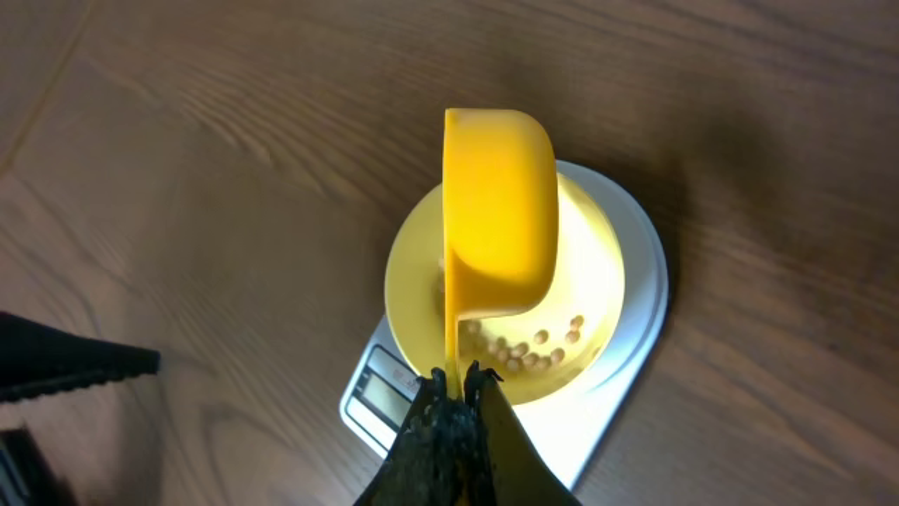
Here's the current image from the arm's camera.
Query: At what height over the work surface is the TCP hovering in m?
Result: 0.196 m
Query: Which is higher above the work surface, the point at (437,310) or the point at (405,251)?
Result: the point at (405,251)
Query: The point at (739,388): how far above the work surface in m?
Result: 0.000 m
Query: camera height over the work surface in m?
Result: 0.287 m
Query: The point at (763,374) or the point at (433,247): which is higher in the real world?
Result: the point at (433,247)
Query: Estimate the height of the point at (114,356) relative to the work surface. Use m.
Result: 0.163 m
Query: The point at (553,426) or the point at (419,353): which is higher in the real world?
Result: the point at (419,353)
